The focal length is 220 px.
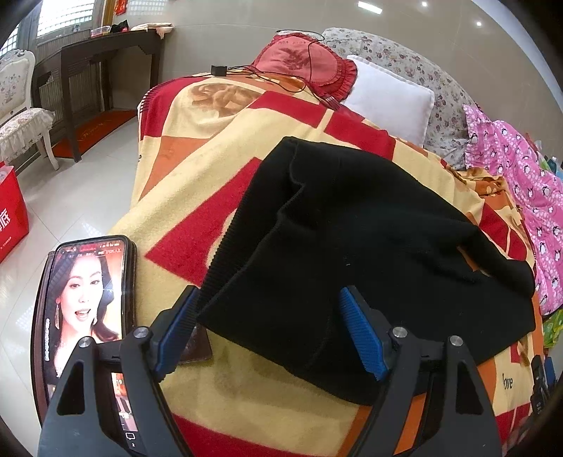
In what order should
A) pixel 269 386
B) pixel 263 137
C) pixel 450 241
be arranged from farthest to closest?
pixel 263 137, pixel 450 241, pixel 269 386

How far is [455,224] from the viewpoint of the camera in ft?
0.59

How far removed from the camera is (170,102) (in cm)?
41.0

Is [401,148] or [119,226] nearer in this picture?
[119,226]

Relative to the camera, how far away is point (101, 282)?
107 millimetres

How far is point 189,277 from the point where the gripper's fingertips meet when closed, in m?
0.06

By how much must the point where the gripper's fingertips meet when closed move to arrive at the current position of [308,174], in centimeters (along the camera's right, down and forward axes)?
(2.9, -7.7, 2.7)

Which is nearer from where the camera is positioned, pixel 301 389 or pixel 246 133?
pixel 301 389

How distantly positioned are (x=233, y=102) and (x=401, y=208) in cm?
40.0

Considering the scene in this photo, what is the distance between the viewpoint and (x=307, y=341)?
95mm

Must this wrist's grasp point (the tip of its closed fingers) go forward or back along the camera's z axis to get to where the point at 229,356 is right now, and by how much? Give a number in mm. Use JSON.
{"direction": "back", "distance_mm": 21}

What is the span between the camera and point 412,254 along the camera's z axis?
0.17 metres

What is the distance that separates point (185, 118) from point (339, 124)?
0.32m

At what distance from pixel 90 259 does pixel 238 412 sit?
13.8cm

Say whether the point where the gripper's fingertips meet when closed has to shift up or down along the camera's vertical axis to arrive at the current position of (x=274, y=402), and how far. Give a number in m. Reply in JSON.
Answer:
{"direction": "down", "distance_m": 0.064}

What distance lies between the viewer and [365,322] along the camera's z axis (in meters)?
0.08

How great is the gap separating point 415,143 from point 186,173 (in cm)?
82.3

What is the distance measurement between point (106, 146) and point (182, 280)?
1589 mm

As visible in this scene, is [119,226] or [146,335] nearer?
[146,335]

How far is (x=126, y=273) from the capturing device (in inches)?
4.59

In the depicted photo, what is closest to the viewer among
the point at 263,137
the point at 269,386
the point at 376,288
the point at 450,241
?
the point at 269,386

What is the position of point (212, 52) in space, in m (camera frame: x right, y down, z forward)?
(-0.392, -1.199, 1.061)

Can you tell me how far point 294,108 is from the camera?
294 millimetres

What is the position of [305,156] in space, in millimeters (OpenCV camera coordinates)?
(29, -59, 166)

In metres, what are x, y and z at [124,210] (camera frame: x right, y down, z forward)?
(-0.676, -0.091, 0.845)

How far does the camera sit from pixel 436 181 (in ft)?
0.88

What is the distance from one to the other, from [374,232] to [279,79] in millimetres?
722
